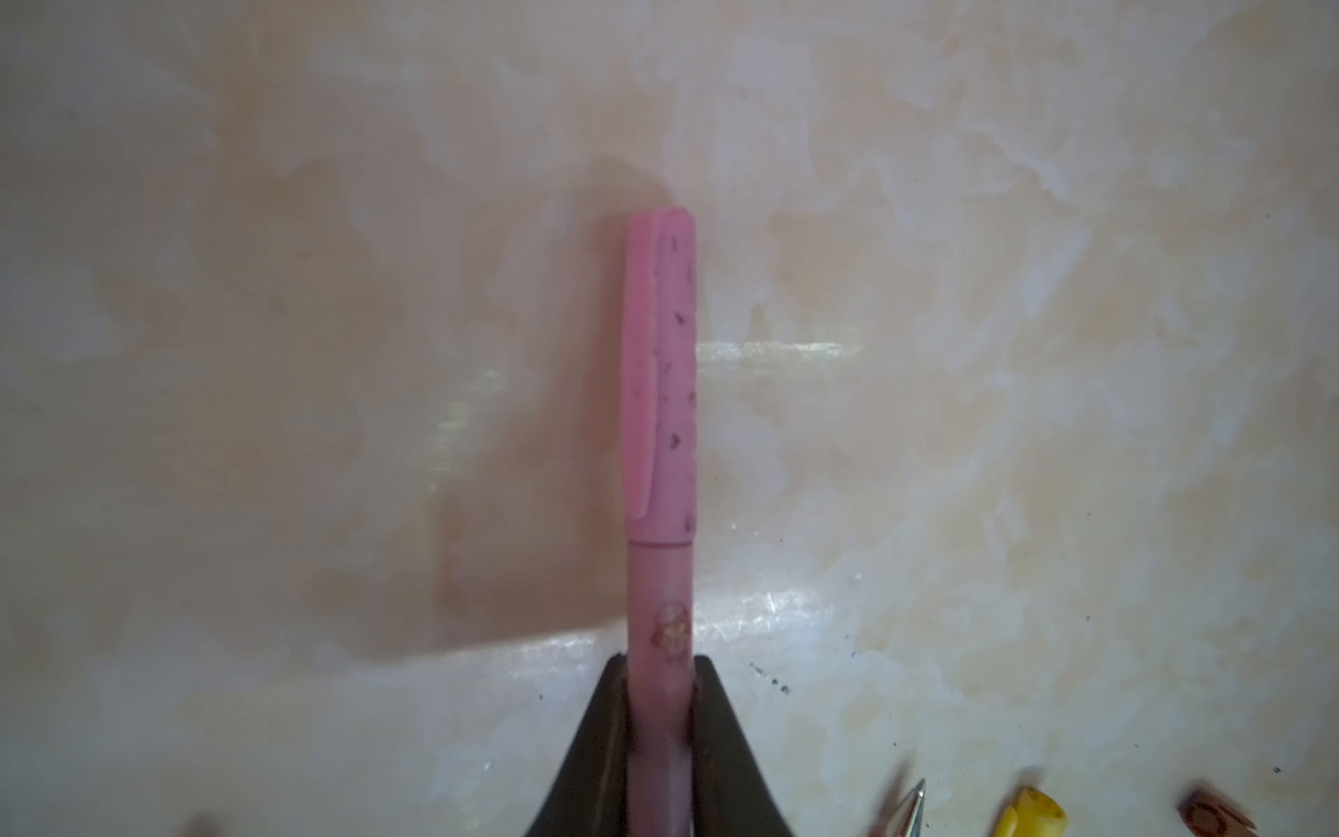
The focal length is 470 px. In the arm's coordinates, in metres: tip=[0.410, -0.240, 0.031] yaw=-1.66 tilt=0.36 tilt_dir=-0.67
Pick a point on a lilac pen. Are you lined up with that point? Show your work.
Lilac pen: at (667, 771)
Spot straight below the gripper: (655, 679)
Gap right in the image ≈ -0.002 m
Gap up in the image ≈ -0.001 m
Image right, in the arm's axes = (cos(yaw), sin(yaw)) = (cos(-1.66), sin(-1.66)) = (-0.089, -0.996)
Image up, in the arm's axes = (-sin(yaw), cos(yaw)) = (0.996, -0.089)
Move = gap right × image right + gap up × image up = -0.002 × (-0.089, -0.996) + (-0.001) × (0.996, -0.089) = (-0.001, 0.002) m
Goal = tip + move = (0.410, -0.240) + (-0.001, 0.002) = (0.409, -0.238) m
Length of the move = √((-0.001)² + 0.002²) = 0.002 m
Lined up (within 0.02 m)? 0.002 < 0.02, so yes
